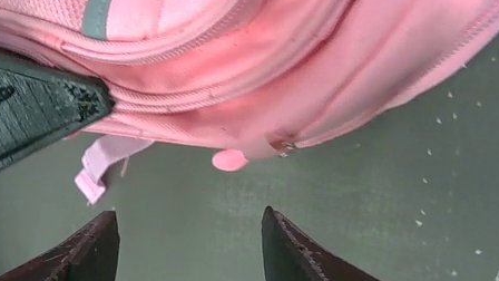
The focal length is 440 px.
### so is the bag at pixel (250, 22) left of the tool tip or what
nope

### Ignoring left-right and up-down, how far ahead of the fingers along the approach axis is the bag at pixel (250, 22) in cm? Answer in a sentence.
Depth-wise, along the approach, the bag at pixel (250, 22) lies in front of the fingers by 4.6 centimetres.

